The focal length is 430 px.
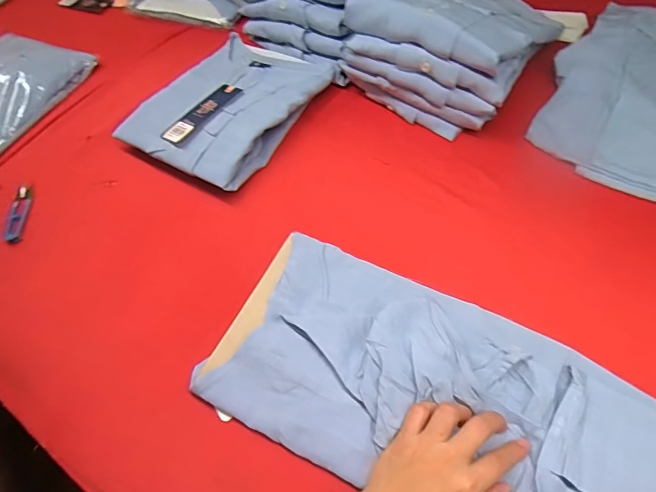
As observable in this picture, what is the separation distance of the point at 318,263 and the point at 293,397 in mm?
148

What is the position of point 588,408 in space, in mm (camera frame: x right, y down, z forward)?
(233, 145, 373)

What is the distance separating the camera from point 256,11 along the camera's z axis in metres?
0.68

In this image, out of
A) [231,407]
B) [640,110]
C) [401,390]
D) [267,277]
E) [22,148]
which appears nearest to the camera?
[401,390]

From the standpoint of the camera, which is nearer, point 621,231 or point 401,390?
point 401,390

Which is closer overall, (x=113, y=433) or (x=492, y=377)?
(x=492, y=377)

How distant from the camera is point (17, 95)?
0.68 m

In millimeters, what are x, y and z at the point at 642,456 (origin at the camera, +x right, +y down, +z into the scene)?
(264, 177, 349)

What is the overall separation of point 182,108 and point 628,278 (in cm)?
60.3

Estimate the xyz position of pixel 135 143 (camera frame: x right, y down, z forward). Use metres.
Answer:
(-0.258, -0.138, 0.590)

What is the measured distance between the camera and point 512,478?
356mm

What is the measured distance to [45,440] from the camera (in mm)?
432

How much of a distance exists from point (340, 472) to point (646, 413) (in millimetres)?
275

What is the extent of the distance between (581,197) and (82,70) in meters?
0.79

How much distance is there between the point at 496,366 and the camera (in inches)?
15.58

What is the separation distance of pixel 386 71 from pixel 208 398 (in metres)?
0.44

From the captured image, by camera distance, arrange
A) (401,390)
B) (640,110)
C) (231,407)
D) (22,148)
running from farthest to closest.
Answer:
(22,148) → (640,110) → (231,407) → (401,390)

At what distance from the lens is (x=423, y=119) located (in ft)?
1.90

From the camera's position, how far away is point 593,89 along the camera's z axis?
1.821ft

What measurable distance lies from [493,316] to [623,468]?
160 millimetres

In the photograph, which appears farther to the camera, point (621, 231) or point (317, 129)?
point (317, 129)

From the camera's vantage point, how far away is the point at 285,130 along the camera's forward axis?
1.993 feet

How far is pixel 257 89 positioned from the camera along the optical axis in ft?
1.98
